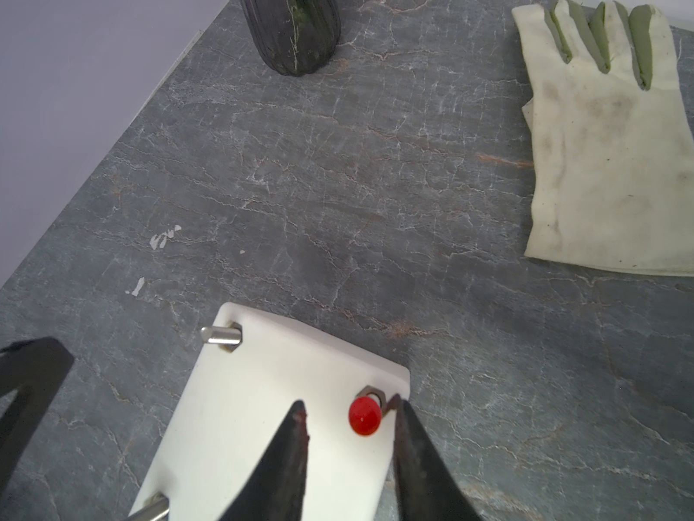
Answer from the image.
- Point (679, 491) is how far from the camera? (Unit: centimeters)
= 18.7
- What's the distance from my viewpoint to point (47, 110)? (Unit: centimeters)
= 32.8
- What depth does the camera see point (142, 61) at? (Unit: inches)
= 15.0
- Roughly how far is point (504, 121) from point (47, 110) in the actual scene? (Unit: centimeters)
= 49.5
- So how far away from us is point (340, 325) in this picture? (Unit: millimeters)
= 256
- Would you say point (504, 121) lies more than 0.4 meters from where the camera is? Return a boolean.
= False
